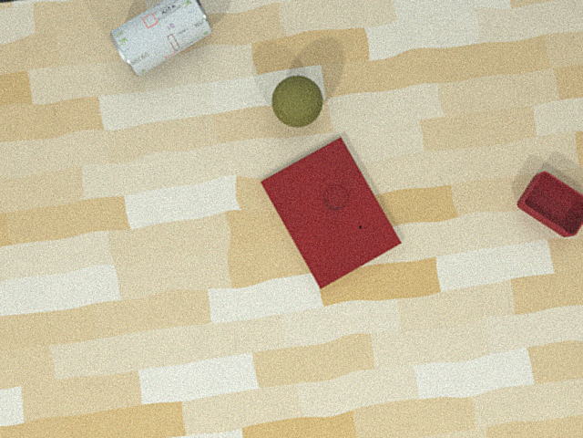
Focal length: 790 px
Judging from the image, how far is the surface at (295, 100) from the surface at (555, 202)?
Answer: 371 mm
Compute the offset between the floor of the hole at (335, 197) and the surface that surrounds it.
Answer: 4 mm
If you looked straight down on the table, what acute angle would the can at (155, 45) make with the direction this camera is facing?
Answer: 54°
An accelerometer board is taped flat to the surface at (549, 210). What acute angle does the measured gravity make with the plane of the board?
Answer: 90°
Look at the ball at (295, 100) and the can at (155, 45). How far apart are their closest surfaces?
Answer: 112 mm
